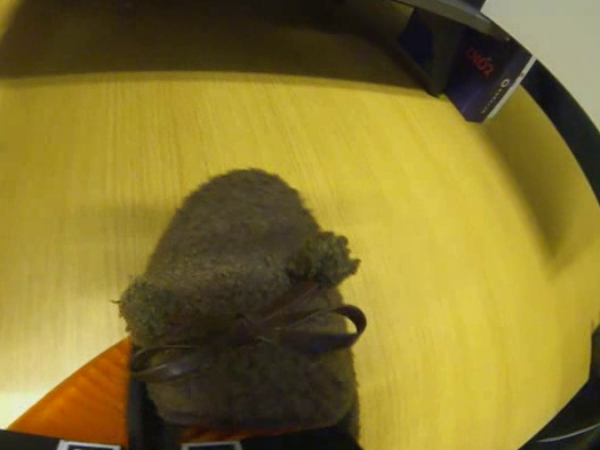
depth of the spot at (304, 155)
In centimetres, please. Round it. Answer in a sentence. It's about 25 centimetres away.
The spot at (121, 420) or the spot at (278, 39): which one is nearer the camera? Tell me briefly. Going with the spot at (121, 420).
How far back from the lens is the spot at (90, 410), in centimetres? Round it. Tell me briefly. Looks like 8 centimetres.
